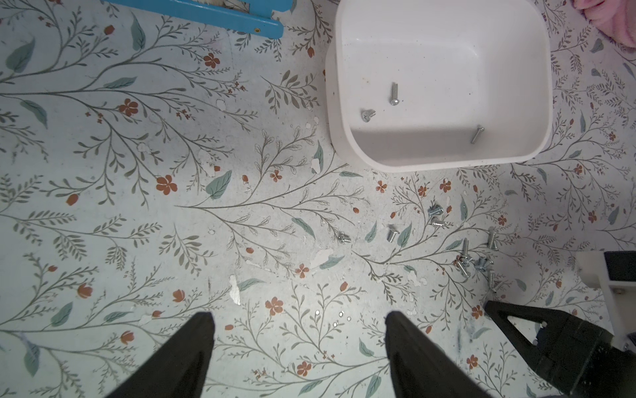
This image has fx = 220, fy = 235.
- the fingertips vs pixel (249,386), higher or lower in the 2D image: Higher
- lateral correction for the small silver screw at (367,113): Right
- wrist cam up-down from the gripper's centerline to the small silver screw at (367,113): 2 inches up
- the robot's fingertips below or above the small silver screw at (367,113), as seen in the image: Below
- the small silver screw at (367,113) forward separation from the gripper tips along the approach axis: 8 inches
